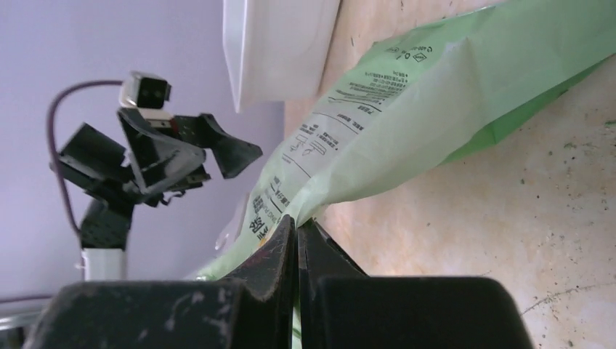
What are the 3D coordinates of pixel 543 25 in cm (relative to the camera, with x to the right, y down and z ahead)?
(13.9, -8.9, 18.3)

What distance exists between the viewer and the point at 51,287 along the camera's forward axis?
76.9 cm

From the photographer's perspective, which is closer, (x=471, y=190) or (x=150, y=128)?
(x=471, y=190)

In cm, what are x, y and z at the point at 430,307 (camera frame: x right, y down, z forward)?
(1.3, 1.3, 3.2)

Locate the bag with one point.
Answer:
(436, 102)

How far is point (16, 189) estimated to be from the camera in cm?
69.7

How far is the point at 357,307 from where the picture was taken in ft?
0.105

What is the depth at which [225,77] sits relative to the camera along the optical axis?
2.575 feet

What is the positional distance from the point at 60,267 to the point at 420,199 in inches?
34.39

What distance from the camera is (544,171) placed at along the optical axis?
204 millimetres

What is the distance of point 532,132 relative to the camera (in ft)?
0.689

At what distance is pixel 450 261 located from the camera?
11.30 inches

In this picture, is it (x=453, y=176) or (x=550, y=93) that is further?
(x=453, y=176)

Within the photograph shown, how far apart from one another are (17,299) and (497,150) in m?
1.039

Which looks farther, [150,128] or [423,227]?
[150,128]

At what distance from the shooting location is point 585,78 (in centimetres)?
17.9

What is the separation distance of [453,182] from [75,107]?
31.09 inches

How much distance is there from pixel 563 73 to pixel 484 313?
209 millimetres
